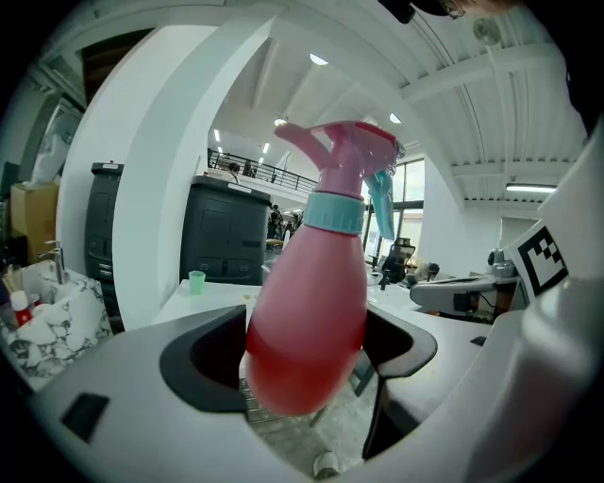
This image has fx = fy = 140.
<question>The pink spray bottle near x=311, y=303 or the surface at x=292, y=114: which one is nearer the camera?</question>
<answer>The nearer one is the pink spray bottle near x=311, y=303.</answer>
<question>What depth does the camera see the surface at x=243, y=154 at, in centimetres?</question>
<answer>Around 575 cm.</answer>
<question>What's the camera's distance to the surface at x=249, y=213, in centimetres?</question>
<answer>82 cm, roughly.</answer>
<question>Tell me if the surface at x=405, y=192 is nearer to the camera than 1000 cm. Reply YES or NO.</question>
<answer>YES.</answer>
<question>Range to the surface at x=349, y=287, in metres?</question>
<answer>Depth: 0.07 m.</answer>
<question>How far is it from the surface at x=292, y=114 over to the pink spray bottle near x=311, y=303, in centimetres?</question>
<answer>Straight line: 716 cm.</answer>
